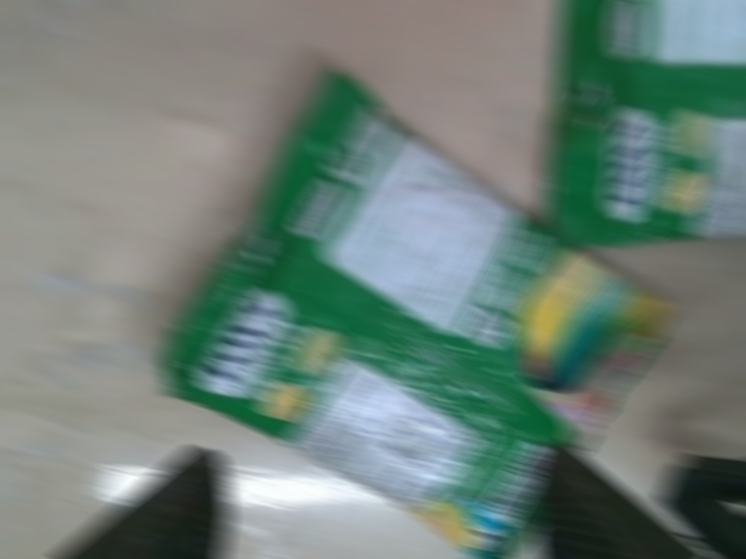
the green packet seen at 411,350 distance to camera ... 22.6 centimeters
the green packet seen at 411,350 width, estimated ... 15.9 centimeters
